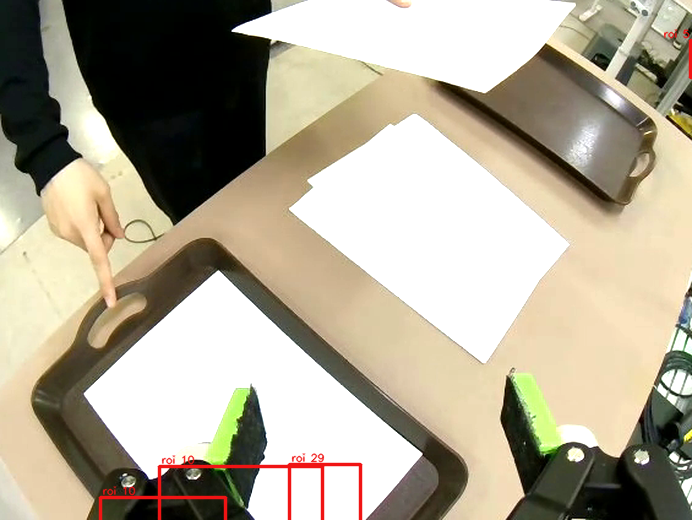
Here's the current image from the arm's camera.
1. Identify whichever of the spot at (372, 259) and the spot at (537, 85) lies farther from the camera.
the spot at (537, 85)
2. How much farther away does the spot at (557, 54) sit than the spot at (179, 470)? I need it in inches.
24.9 inches
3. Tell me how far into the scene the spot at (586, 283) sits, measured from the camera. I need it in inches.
20.8 inches
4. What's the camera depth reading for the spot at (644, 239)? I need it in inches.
22.6 inches
